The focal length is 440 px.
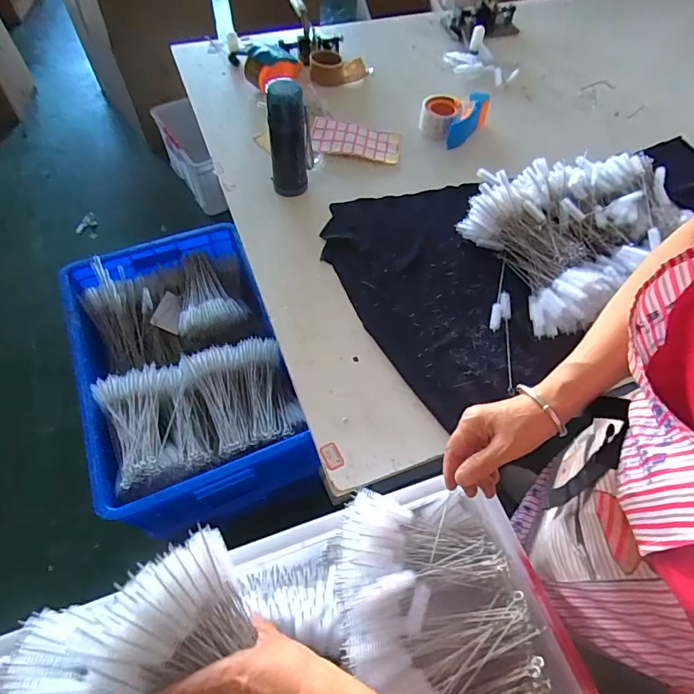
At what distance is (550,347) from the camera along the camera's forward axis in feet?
2.348

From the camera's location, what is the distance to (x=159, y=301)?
105.5 cm

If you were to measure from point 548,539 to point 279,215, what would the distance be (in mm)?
725

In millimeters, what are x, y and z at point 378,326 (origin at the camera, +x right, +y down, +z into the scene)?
(52, -34, 733)

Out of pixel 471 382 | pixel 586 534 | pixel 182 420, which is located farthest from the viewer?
pixel 182 420

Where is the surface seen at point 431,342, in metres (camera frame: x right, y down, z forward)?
(0.138, -0.007, 0.721)

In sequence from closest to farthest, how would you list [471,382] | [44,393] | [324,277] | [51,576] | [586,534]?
1. [586,534]
2. [471,382]
3. [324,277]
4. [51,576]
5. [44,393]

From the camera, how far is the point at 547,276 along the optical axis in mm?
746

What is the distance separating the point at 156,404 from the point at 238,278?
0.372m

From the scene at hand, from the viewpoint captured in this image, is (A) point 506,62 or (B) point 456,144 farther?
(A) point 506,62

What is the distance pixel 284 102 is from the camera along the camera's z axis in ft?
2.429

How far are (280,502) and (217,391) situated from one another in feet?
1.720

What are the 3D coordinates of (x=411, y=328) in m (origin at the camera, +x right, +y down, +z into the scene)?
(0.107, -0.031, 0.733)

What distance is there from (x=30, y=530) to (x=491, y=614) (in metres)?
1.172

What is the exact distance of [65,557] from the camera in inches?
44.94

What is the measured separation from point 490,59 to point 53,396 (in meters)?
1.569

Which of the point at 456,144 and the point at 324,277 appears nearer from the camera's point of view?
the point at 324,277

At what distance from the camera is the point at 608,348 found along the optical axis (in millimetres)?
385

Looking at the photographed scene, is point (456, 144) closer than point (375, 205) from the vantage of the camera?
No

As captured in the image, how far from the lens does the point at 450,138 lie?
3.091 feet

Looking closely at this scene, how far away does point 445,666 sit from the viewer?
435 millimetres

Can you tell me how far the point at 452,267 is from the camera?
31.74 inches

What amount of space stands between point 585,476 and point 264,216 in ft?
2.329
